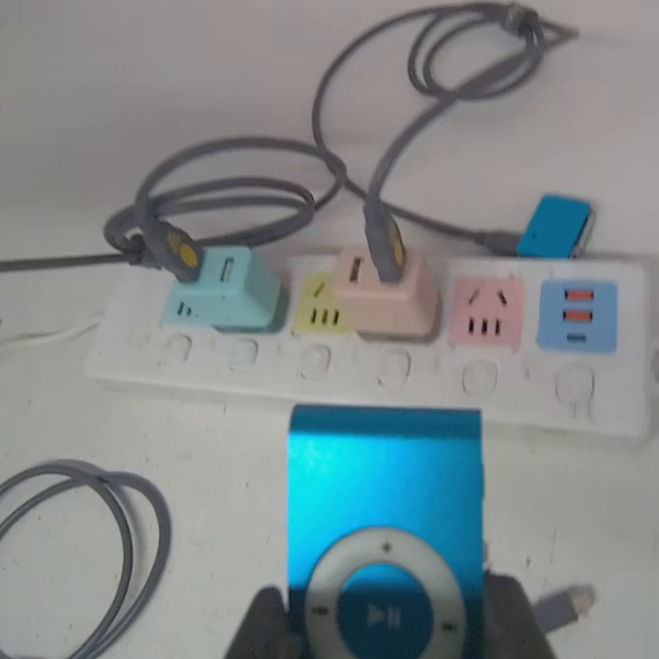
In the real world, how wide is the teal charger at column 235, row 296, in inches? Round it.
2 inches.
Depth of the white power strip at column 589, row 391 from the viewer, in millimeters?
279 millimeters.
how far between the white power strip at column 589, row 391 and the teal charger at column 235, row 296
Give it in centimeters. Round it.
17 centimeters.
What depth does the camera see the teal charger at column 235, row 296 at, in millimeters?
312 millimeters.
